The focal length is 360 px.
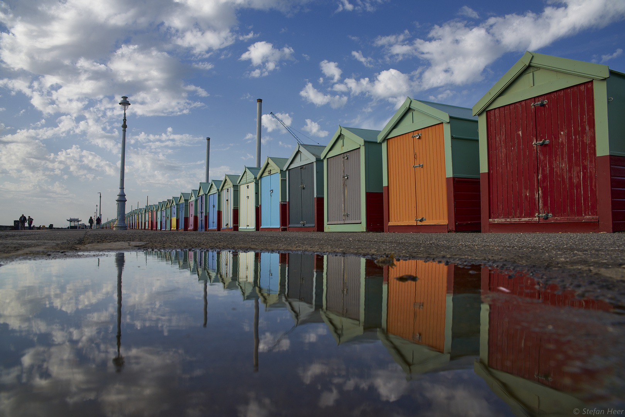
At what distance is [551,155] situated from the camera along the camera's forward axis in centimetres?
757

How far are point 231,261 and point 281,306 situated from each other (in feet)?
6.56

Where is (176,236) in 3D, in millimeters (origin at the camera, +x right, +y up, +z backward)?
(-3491, -721, -9398)

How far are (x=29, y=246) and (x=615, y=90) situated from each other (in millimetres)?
10344

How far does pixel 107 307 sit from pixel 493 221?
8.83 metres

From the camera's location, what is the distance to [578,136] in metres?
7.11

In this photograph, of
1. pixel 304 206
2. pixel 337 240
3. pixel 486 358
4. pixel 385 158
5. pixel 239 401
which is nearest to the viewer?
pixel 239 401

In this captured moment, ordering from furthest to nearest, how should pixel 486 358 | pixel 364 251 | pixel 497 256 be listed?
pixel 364 251 → pixel 497 256 → pixel 486 358

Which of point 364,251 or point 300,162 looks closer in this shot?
point 364,251

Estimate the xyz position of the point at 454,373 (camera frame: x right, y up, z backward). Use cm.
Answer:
(36, -42, -94)

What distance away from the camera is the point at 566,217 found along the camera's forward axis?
7258 millimetres

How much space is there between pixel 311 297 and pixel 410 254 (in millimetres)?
2093

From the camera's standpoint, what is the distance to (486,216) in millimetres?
8883

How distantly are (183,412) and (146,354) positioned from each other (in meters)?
0.38

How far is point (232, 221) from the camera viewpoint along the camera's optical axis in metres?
24.3

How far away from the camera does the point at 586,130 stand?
7.00 meters

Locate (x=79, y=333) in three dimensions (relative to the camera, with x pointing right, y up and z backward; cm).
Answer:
(-79, -42, -123)

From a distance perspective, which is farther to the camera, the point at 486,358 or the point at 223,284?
the point at 223,284

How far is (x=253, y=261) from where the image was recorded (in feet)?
12.0

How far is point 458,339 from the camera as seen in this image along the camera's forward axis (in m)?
1.18

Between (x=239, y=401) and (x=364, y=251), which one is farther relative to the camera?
(x=364, y=251)

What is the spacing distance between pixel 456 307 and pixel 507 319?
248mm

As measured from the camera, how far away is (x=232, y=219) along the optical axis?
24.4 meters
